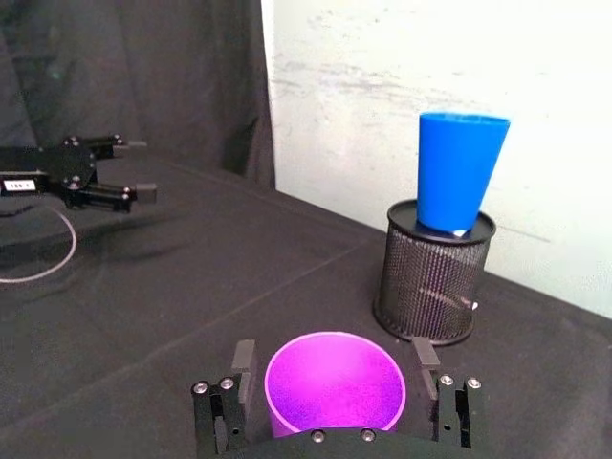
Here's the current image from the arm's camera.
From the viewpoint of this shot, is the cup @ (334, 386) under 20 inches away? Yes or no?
yes

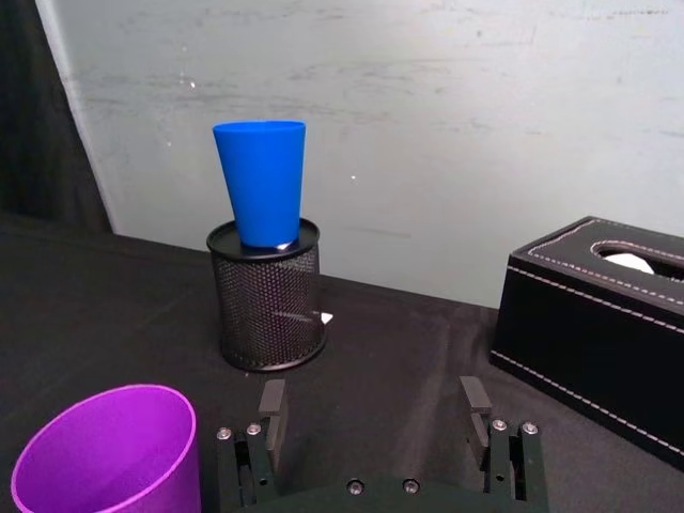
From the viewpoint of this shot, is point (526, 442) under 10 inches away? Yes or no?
yes

